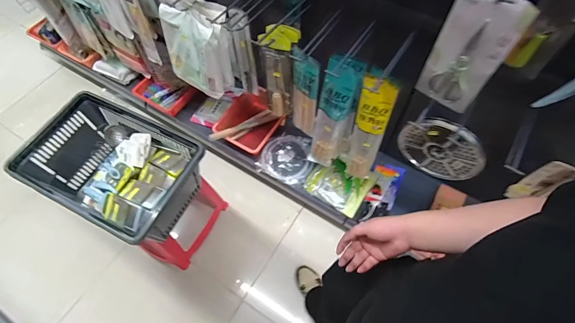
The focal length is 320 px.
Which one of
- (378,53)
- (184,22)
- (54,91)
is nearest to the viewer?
(184,22)

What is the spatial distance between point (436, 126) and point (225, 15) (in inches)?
28.08

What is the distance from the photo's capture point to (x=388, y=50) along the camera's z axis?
3.752ft

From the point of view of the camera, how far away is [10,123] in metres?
1.940

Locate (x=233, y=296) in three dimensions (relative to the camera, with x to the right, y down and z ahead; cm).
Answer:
(-23.6, 58.6, 139.4)

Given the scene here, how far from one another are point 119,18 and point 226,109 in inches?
24.07

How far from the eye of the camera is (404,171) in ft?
4.859

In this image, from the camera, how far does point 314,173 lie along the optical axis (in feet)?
4.970

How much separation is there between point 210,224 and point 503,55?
132.5 cm

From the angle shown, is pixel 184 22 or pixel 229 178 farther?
pixel 229 178

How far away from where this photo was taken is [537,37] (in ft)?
2.305

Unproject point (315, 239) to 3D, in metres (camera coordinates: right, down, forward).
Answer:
(0.134, 0.381, 1.563)

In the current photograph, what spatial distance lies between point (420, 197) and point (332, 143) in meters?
0.547

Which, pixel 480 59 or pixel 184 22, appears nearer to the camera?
pixel 480 59

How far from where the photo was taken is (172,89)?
170.0 cm

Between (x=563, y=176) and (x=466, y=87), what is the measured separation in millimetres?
382

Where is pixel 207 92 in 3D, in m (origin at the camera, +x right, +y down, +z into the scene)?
(-0.308, -0.265, 1.234)

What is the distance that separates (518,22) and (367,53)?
69.3 centimetres

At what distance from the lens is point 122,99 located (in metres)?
1.921

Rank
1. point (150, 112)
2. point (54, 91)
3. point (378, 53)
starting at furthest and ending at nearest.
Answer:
1. point (54, 91)
2. point (150, 112)
3. point (378, 53)

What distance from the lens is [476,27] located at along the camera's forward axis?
0.574m

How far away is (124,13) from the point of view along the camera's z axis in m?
1.234

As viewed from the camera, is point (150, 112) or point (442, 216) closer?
point (442, 216)
